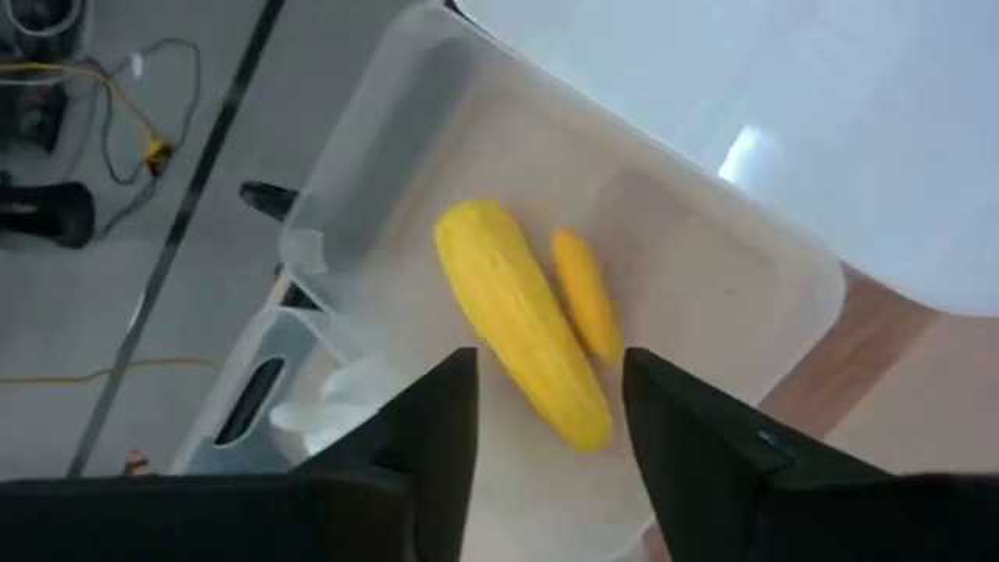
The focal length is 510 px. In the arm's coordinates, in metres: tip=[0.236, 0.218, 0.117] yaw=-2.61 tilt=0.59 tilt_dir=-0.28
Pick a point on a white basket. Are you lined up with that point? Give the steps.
White basket: pixel (686, 203)
Where the gripper would land: (646, 347)
Gap right in the image ≈ 0.017 m
Gap up in the image ≈ 0.061 m
Image right, in the arm's axes = (cos(yaw), sin(yaw)) = (cos(-2.61), sin(-2.61)) = (-0.862, -0.507)
Image up, in the arm's axes = (-sin(yaw), cos(yaw)) = (0.507, -0.862)
Move = gap right × image right + gap up × image up = 0.017 × (-0.862, -0.507) + 0.061 × (0.507, -0.862) = (0.016, -0.061) m
Goal = tip + move = (0.236, 0.218) + (0.016, -0.061) = (0.252, 0.157) m
Length of the move = √(0.016² + (-0.061)²) = 0.063 m
Lined up (within 0.02 m)? 0.063 ≥ 0.02, so no
